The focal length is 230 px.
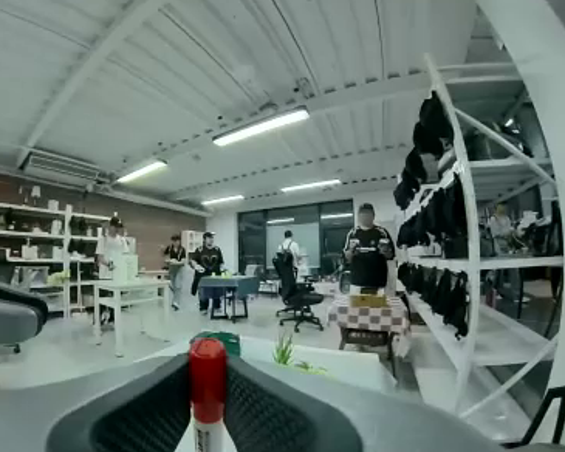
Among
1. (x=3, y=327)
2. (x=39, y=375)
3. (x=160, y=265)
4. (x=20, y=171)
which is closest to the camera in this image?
(x=3, y=327)

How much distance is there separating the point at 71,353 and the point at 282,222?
4711 mm

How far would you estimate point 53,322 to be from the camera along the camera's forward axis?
221.8cm

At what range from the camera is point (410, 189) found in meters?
2.08

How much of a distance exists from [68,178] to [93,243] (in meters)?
1.39

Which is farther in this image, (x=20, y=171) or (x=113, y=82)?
(x=20, y=171)

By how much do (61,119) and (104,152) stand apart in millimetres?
1071

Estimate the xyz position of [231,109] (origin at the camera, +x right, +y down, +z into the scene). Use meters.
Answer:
(-0.557, -1.439, 2.679)

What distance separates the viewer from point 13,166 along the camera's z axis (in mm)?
2323

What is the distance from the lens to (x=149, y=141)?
10.018 ft

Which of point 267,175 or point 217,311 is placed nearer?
point 217,311

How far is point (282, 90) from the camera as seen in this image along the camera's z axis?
2.49m

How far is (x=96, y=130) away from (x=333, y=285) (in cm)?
552.1

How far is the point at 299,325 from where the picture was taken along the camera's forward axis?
11.392 ft

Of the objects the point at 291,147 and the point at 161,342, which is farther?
the point at 291,147

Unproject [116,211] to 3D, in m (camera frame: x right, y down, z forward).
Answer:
(-3.373, -0.364, 4.009)

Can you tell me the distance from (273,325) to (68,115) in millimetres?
4141

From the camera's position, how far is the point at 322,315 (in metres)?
4.08

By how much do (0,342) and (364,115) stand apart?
3.67m

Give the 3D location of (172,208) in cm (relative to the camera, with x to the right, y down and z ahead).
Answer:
(-257.8, -46.2, 512.5)

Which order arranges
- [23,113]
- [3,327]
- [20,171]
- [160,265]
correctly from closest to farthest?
[3,327] → [23,113] → [20,171] → [160,265]

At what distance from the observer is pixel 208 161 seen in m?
4.07

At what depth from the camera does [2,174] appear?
206.3 centimetres
